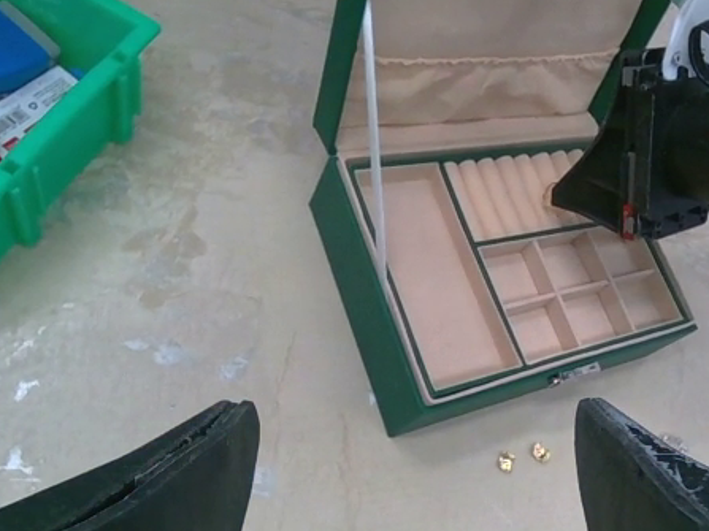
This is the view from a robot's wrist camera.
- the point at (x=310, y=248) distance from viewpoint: 18.4 in
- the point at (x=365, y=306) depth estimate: 16.7 in
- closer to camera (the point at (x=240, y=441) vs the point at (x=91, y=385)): The point at (x=240, y=441)
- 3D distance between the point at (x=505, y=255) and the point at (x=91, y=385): 10.3 in
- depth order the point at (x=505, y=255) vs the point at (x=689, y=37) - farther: The point at (x=505, y=255)
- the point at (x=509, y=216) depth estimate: 18.0 in
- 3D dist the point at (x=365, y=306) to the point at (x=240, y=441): 11.4 in
